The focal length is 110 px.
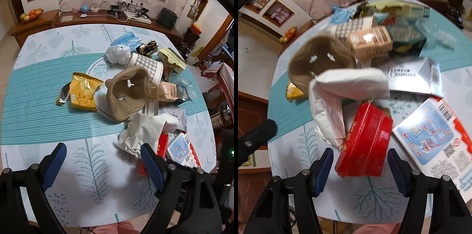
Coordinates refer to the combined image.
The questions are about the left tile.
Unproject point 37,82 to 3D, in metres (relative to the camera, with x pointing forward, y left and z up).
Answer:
(0.219, 0.201, 0.088)

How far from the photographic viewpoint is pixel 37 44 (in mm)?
253

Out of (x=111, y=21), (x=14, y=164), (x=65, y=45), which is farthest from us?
(x=111, y=21)

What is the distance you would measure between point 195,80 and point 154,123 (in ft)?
1.235

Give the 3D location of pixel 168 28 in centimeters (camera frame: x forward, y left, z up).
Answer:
(116.0, -84.2, 131.8)

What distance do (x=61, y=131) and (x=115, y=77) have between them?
0.150 m

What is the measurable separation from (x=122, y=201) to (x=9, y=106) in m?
0.360

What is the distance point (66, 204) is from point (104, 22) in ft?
4.559

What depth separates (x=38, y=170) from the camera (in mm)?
64

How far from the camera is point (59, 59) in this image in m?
0.250

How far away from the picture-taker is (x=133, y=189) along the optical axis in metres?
0.199

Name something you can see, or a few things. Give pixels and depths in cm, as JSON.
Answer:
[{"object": "brown paper bowl", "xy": [128, 93], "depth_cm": 24.6}, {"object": "white bag", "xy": [143, 129], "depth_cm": 17.2}, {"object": "yellow snack wrapper", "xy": [83, 91], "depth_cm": 21.5}, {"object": "leaf-print tablecloth", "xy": [34, 115], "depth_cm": 19.8}, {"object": "checked paper cup", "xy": [146, 63], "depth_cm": 24.7}, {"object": "red box", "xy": [162, 145], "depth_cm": 19.6}]

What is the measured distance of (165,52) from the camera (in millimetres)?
269

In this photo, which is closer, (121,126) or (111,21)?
(121,126)

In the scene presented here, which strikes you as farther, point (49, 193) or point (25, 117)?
point (25, 117)

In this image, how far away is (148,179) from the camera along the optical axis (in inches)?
8.30

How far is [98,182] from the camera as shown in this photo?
0.189 metres

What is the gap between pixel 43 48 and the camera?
0.252m
